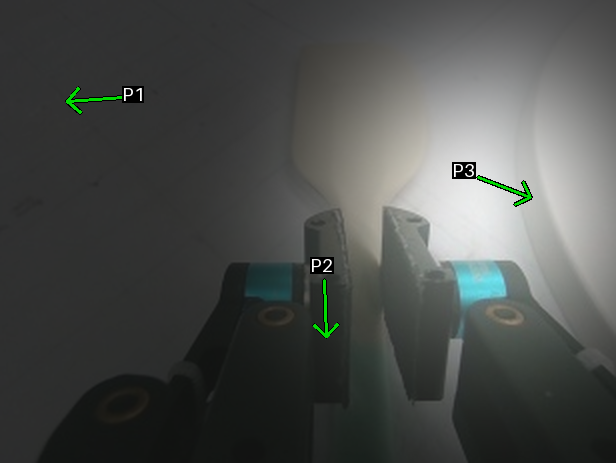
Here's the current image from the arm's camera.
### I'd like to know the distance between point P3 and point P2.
Around 7.6 cm

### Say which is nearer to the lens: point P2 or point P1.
Point P2

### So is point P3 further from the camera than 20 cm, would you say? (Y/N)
N

